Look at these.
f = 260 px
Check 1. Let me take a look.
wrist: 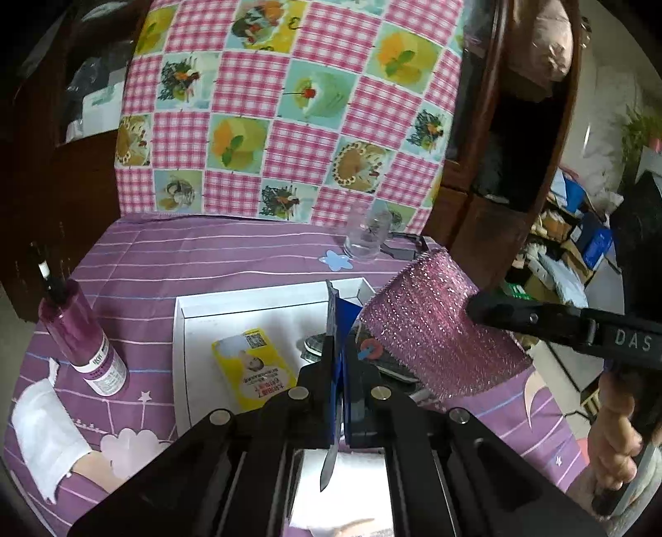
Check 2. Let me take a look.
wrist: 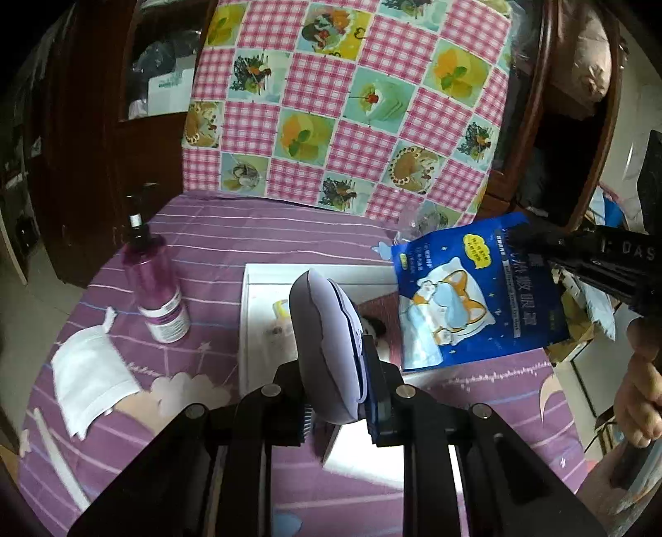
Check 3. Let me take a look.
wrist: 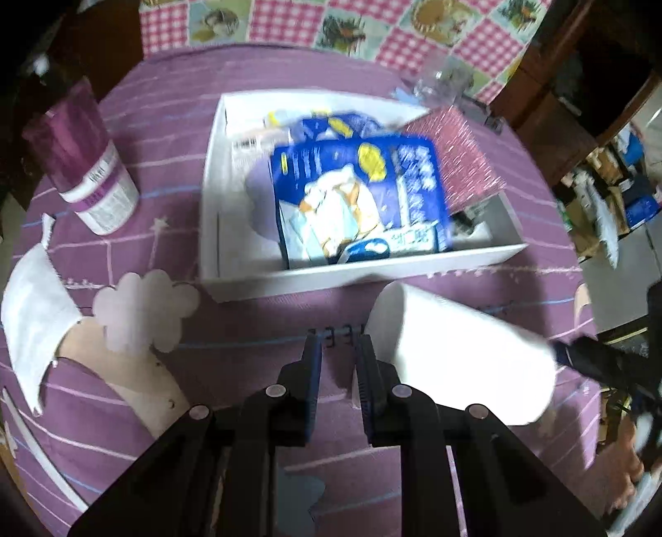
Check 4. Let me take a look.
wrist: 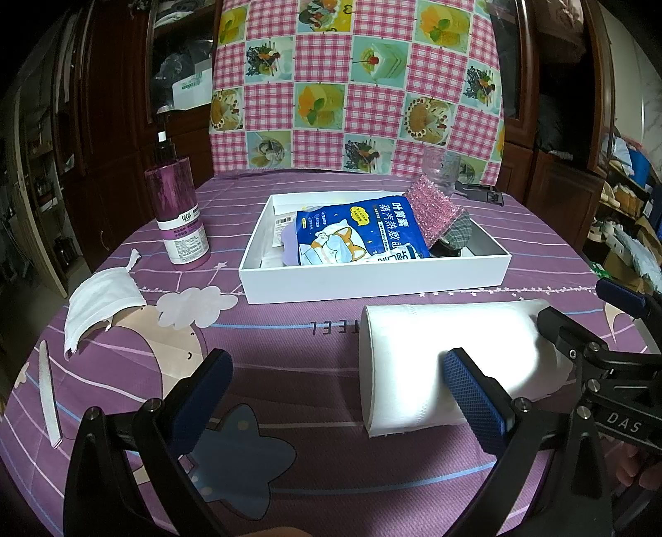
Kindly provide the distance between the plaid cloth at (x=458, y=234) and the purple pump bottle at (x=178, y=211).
30.6 centimetres.
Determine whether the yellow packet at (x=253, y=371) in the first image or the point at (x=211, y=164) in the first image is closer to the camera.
The yellow packet at (x=253, y=371) in the first image.
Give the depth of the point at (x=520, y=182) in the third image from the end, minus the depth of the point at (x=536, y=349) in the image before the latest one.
40.9 centimetres.
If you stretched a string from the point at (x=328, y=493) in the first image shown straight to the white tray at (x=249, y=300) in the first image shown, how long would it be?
24.8 centimetres.
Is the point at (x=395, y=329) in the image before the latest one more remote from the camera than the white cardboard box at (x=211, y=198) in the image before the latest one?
No.
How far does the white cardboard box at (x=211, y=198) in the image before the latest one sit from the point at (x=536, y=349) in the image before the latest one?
24.7 centimetres.
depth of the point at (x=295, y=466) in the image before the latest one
12.7 centimetres.
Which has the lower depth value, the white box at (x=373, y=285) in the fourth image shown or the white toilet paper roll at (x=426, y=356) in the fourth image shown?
The white toilet paper roll.
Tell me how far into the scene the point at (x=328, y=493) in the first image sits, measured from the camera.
12.9 centimetres.
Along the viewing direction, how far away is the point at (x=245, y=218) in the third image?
18.0 centimetres.
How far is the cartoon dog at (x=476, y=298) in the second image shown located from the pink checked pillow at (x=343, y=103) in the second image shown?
44.5 centimetres.
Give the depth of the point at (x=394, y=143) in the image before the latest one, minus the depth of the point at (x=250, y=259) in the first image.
-26.2 centimetres.
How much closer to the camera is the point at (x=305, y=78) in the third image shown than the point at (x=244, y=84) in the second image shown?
9.6 centimetres.
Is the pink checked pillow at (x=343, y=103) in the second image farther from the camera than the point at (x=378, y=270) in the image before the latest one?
Yes.
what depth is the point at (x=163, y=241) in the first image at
41.4 centimetres.
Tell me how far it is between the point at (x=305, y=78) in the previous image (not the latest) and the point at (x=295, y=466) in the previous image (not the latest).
43.9 centimetres.
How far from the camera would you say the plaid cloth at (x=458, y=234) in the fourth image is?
25.0 centimetres.
